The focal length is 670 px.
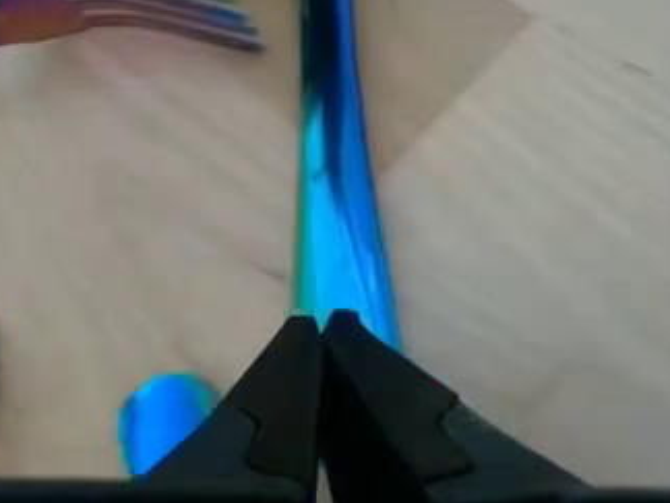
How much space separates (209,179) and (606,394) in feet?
0.267

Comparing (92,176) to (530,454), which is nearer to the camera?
(530,454)

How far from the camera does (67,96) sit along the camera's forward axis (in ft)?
0.499

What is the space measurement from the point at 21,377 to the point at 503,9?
0.122 m

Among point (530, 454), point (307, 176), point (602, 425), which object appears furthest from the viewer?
point (307, 176)

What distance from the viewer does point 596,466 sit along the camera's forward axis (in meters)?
0.108

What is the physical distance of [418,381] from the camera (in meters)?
0.082

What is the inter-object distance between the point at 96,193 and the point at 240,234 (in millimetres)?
36

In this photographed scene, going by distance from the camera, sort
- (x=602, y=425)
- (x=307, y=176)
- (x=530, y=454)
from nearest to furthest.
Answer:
(x=530, y=454)
(x=602, y=425)
(x=307, y=176)

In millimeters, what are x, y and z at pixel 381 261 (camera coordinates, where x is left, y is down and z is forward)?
(-8, 2, 123)

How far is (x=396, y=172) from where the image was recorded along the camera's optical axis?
129mm

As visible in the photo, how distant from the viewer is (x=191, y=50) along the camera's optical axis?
14.9cm

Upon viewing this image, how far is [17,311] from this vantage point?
13.6 centimetres

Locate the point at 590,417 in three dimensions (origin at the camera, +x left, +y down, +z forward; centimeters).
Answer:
(-3.9, 2.5, 11.0)

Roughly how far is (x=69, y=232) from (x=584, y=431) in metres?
0.105

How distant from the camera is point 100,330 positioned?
131 millimetres

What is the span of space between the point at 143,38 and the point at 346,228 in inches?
2.80

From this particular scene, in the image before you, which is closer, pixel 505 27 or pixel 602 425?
pixel 602 425

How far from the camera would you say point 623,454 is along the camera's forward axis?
0.108 meters

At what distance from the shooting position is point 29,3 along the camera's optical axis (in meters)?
0.149

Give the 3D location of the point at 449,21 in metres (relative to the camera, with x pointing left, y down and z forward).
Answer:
(-0.023, -0.046, 0.137)

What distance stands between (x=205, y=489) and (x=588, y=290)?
0.094 metres

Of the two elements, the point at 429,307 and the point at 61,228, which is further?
the point at 61,228
